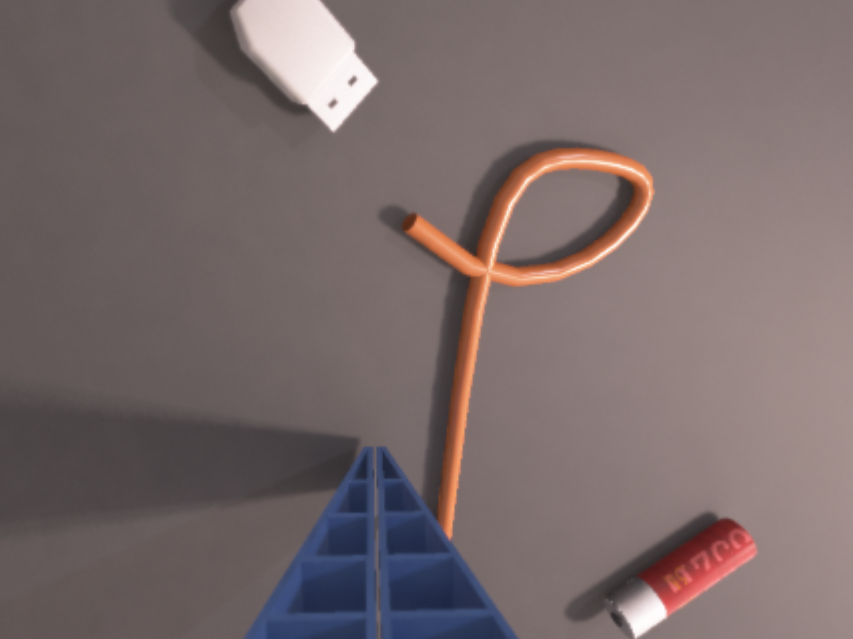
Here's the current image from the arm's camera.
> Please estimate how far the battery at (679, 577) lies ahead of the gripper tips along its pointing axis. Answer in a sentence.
The forward offset of the battery at (679, 577) from the gripper's fingertips along the tool axis is 5.5cm.
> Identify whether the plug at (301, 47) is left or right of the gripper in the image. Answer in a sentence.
In the photo, the plug at (301, 47) is found to the left of the gripper.
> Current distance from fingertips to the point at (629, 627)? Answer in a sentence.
The distance from the fingertips to the point at (629, 627) is 14.8cm.
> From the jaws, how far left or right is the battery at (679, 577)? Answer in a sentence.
Measured left/right from the fingertips, the battery at (679, 577) sits 12.5cm right.
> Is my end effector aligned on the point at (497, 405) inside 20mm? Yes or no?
No
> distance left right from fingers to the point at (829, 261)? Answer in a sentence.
The side offset from the fingertips to the point at (829, 261) works out to 16.9cm right.
